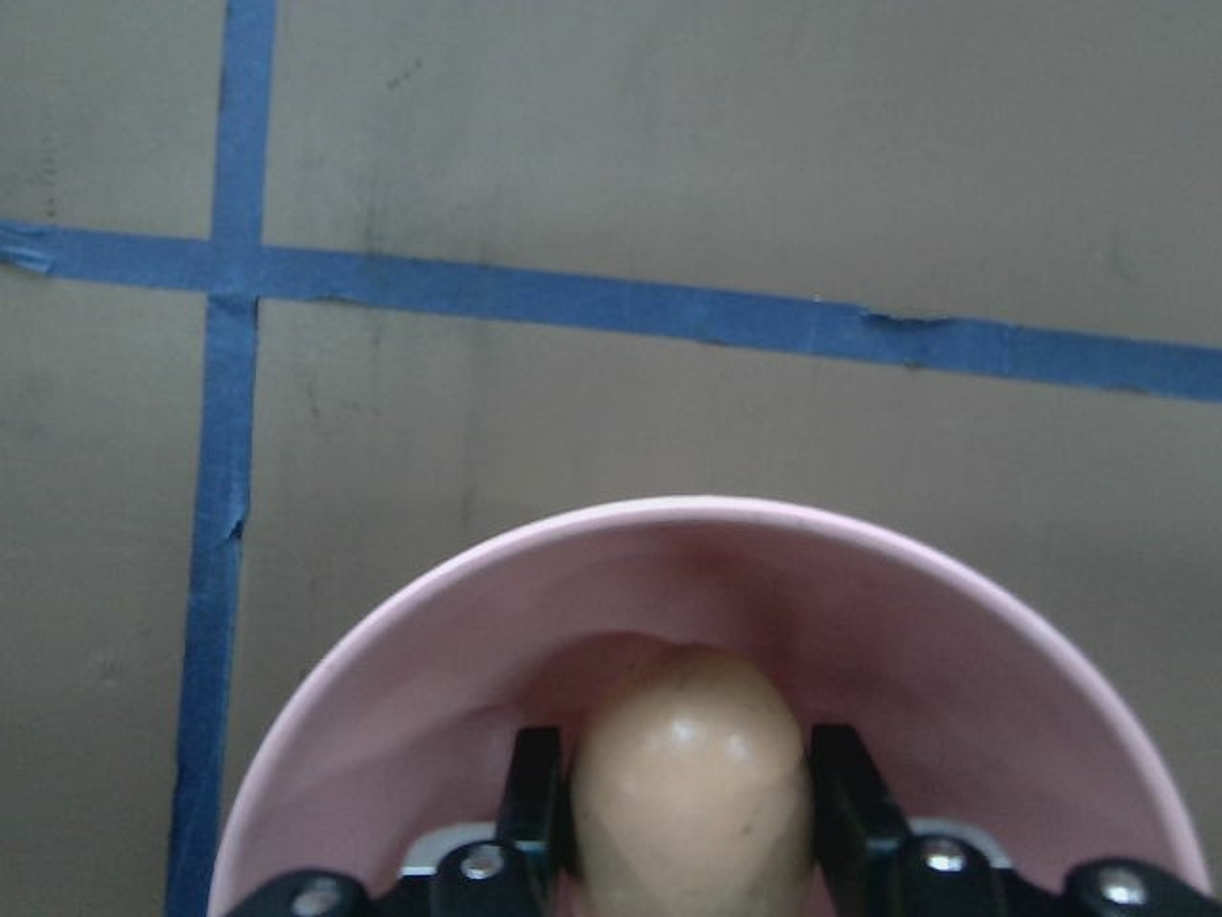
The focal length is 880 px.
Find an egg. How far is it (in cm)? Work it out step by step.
Position in the image: (690, 782)
Opposite edges: (569, 782), (810, 782)
Apparent size = 810 - 569 = 241 px
Actual size ≈ 3.9 cm
Depth = focal length × actual size / apparent size = 880 × 3.9 / 241 = 14.2 cm
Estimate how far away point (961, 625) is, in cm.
12.1
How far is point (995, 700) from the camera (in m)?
0.13
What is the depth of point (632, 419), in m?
0.17
